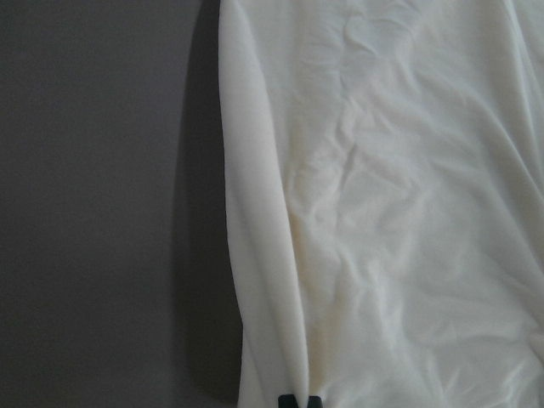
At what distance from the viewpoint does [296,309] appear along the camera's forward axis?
17.1 centimetres

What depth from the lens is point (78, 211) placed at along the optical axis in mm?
177

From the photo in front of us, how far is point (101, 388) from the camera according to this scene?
0.171 meters

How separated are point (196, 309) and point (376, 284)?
100mm

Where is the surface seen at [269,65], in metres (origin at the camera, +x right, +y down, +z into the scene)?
(-0.001, -0.076, 0.214)

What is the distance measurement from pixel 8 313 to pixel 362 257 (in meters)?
0.170

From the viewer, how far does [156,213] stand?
188 mm

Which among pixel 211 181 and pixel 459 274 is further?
pixel 459 274

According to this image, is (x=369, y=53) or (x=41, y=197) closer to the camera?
(x=41, y=197)

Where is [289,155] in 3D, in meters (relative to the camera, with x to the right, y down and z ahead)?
(0.009, -0.027, 0.211)

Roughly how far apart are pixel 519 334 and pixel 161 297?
0.758 ft

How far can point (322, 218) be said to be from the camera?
21.3cm

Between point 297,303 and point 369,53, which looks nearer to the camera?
point 297,303

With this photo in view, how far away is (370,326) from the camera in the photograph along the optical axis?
218mm

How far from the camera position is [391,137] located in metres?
0.234

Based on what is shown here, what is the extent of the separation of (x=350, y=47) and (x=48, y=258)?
0.193 meters

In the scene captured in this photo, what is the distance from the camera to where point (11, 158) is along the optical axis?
0.170 metres

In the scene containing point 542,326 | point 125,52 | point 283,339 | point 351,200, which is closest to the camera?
point 283,339

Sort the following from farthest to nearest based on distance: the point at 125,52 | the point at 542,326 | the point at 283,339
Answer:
the point at 542,326 > the point at 125,52 > the point at 283,339

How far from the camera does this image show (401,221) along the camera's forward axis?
0.232 meters

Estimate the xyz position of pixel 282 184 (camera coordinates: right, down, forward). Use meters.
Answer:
(0.005, -0.011, 0.208)

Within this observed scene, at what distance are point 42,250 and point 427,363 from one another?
0.210 m

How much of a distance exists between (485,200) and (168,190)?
20.2cm
